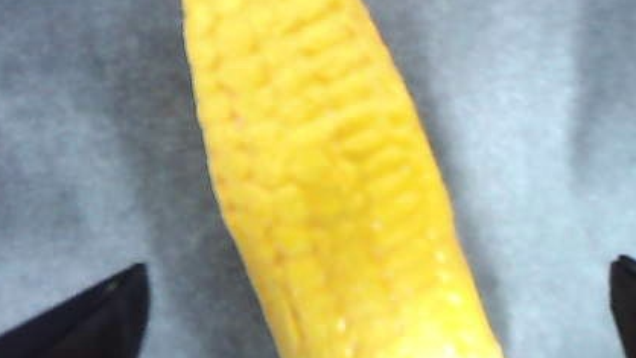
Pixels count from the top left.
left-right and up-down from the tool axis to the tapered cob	left: 0.007 metres; up: 0.014 metres
